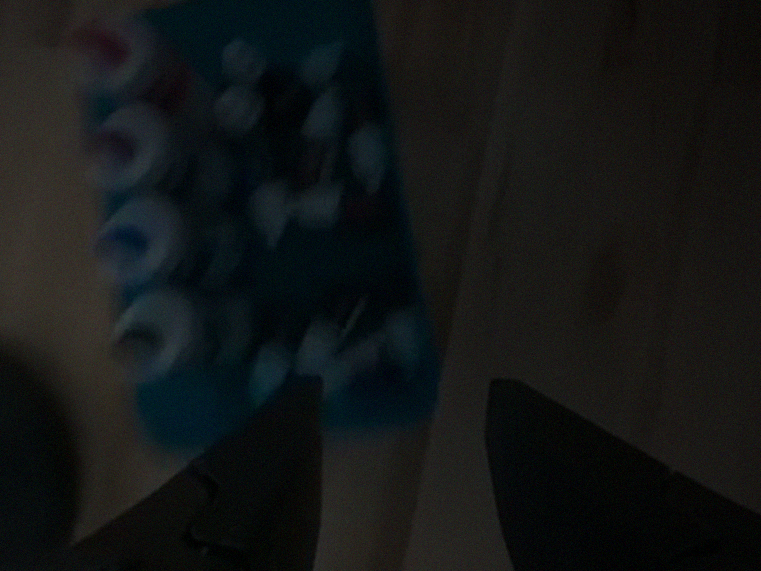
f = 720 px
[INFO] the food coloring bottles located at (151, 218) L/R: left
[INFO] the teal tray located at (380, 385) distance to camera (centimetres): 32.9
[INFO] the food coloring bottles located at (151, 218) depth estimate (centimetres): 26.3
